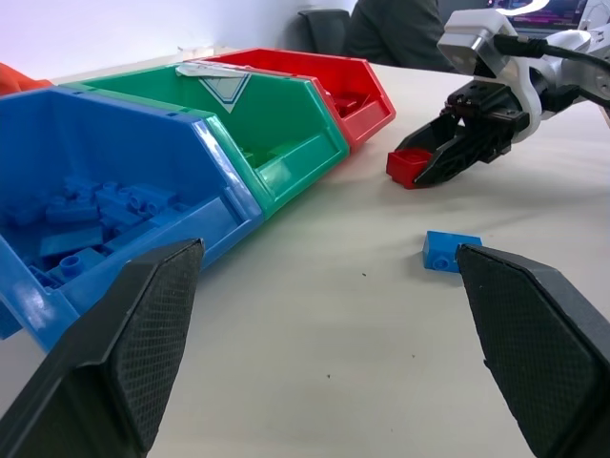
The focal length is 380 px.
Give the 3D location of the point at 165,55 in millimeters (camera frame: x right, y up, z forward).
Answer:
(-281, 351, 750)

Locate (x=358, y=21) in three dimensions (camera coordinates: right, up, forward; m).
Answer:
(0.152, 0.591, 1.056)

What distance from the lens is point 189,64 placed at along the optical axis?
0.331 m

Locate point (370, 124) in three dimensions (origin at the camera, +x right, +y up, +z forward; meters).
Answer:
(0.060, 0.098, 0.347)

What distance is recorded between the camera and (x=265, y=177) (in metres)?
0.227

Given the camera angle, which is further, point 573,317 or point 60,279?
point 60,279

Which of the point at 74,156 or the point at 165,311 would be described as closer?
the point at 165,311

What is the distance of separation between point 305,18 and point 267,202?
104.7cm

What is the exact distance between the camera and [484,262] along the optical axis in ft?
0.292

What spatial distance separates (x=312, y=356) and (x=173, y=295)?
10.5 cm

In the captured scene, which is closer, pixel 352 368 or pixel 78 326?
pixel 78 326

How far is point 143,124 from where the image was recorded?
21.4cm

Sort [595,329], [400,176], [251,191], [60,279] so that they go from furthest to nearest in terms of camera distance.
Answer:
[400,176]
[251,191]
[60,279]
[595,329]

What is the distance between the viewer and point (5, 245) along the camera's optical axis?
12.7 cm

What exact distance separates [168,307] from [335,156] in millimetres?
233

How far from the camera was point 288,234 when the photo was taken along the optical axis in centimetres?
25.2

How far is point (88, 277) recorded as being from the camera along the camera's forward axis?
14.0 centimetres

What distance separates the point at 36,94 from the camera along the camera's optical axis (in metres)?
0.232

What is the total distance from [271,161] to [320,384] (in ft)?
0.452

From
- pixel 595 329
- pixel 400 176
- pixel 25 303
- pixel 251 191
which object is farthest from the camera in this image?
pixel 400 176

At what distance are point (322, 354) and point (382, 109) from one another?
281 millimetres

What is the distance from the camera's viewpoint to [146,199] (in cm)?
22.9

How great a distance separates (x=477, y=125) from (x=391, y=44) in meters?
0.831
